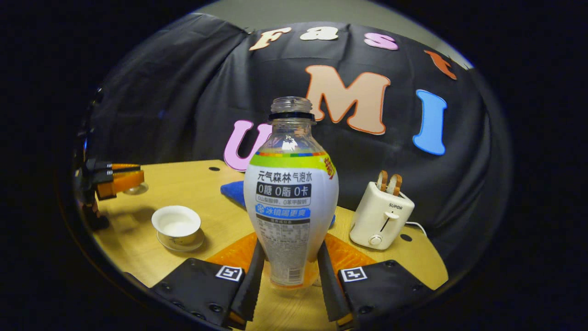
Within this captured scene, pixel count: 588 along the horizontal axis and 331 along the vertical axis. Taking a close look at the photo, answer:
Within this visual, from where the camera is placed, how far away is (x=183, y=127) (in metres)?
0.721

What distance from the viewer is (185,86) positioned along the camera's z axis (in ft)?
2.029

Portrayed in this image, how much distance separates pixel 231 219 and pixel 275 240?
0.311 metres

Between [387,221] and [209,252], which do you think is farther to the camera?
[387,221]

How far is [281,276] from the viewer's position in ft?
0.320

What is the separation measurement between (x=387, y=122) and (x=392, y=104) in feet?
0.334

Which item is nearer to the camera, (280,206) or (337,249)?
(280,206)

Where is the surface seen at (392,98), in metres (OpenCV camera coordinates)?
(0.406, -0.332, 0.443)

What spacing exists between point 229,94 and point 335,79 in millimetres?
686

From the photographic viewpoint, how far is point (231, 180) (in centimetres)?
60.8

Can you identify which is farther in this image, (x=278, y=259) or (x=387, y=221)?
(x=387, y=221)

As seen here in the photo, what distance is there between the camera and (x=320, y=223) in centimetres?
7.9

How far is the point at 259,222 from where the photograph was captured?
78 millimetres

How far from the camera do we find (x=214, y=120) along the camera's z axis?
2.761ft

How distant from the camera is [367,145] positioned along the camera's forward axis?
0.520 metres

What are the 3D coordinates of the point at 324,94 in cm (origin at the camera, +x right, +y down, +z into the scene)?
(13.1, -37.1, 55.9)

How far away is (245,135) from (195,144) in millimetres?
411

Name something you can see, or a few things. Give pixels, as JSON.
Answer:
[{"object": "cup", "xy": [176, 224]}]
